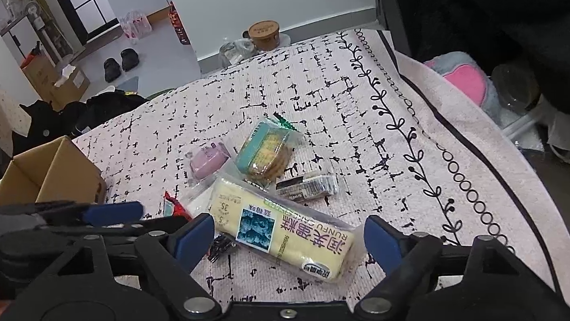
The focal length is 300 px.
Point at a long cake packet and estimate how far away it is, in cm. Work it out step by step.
Position in the image: (303, 237)
Edge pixels: (272, 257), (294, 202)
Size in pixels = √((294 − 272)² + (257 − 202)²) = 59 px
Physical size ≈ 4.4 cm
Distance from the camera = focal length × physical size / size in pixels = 300 × 4.4 / 59 = 22.4 cm
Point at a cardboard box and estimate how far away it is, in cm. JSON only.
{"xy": [54, 170], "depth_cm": 26.7}
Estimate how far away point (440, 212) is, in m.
0.21
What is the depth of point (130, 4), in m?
2.08
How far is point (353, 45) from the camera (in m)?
0.38
